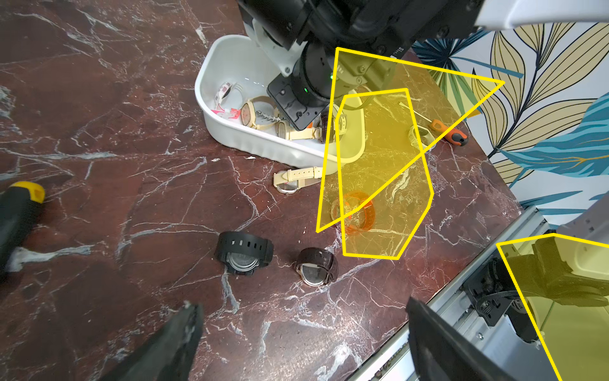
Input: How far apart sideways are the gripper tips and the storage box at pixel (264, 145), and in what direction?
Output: Left by 5.4 centimeters.
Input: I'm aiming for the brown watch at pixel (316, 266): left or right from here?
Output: Right.
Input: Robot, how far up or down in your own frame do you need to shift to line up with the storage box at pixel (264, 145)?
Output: Up by 0.7 centimeters.
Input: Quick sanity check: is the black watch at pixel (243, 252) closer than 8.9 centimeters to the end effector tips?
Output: No.
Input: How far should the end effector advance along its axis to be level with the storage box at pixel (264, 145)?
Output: 22.3 centimeters.
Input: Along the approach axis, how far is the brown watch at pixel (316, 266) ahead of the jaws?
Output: 13.3 centimeters.
